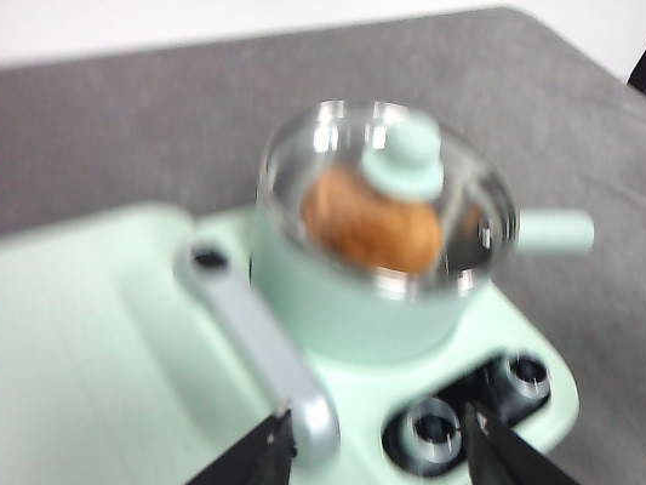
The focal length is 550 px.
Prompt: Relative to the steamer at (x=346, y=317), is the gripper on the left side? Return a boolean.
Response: false

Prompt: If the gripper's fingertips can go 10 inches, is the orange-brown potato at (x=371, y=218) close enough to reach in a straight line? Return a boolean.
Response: true

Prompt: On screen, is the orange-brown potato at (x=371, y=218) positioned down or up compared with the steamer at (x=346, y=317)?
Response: up

